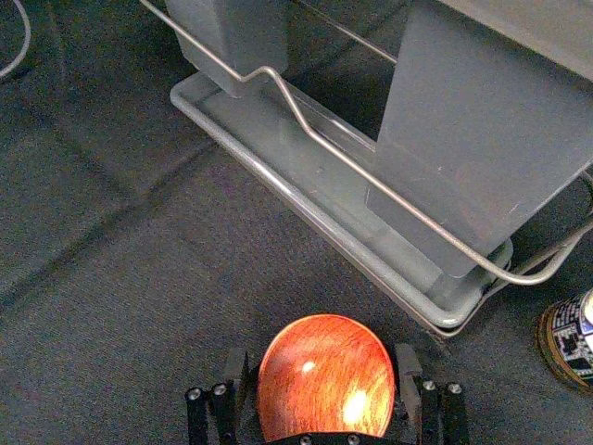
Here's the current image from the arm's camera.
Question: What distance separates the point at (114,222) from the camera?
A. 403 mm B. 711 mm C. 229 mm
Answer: C

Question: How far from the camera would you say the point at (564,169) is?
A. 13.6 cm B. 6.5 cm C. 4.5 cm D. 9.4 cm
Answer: D

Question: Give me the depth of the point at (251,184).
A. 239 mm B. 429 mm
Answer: A

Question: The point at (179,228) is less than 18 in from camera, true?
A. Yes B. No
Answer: A

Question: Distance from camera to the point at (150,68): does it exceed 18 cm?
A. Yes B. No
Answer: A

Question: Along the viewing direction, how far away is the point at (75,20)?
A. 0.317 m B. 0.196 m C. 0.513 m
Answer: A

